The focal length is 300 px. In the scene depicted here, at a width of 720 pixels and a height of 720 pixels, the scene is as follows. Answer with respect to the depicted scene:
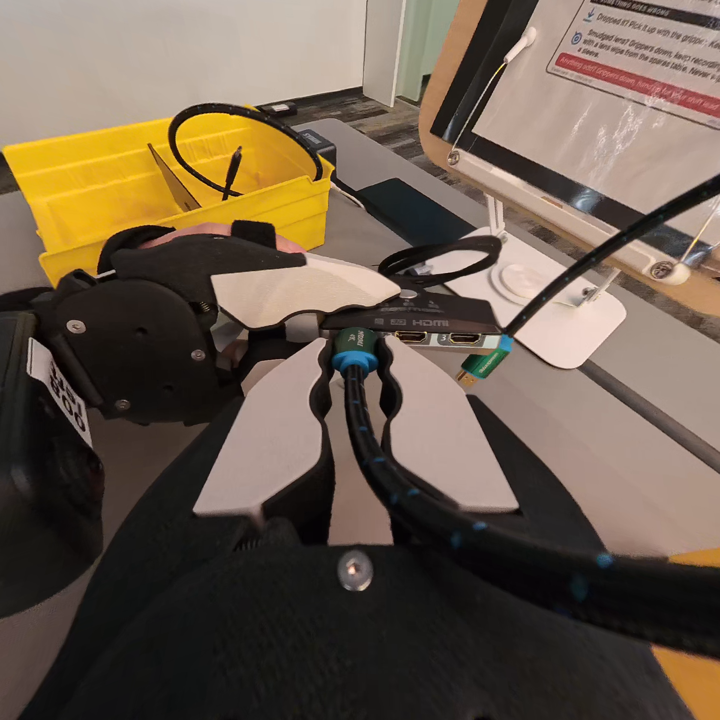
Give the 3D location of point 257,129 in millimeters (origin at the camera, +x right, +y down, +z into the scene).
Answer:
(-143, -321, 421)

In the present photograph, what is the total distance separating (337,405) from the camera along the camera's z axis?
28.9cm

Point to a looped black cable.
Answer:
(440,257)

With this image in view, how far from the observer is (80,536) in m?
0.07

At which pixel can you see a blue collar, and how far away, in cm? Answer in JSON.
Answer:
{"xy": [356, 363], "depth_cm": 12.0}

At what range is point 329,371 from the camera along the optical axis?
12.7 centimetres

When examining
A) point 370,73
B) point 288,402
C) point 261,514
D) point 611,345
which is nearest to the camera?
point 261,514

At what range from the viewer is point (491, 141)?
26.8 centimetres

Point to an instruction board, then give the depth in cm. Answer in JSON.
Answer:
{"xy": [584, 116], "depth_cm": 22.5}

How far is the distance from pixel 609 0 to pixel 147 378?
0.37 metres

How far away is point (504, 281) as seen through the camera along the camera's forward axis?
0.38m

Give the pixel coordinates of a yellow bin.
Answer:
(194, 218)

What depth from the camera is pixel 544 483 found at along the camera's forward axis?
0.07m

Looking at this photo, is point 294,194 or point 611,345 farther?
point 611,345

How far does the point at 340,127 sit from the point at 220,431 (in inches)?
29.90

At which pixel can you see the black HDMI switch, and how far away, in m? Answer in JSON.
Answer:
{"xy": [425, 314], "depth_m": 0.152}

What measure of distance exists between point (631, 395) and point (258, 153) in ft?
1.86

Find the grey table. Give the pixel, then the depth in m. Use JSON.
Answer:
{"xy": [584, 428], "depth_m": 0.291}

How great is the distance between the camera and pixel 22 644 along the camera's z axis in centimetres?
18.6

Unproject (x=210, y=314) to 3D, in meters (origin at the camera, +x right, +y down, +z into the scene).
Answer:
(-0.066, -0.020, 0.134)

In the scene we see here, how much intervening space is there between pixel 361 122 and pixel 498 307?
2.93 m

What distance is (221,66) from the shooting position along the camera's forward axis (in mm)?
2165

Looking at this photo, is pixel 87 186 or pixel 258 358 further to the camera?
pixel 87 186
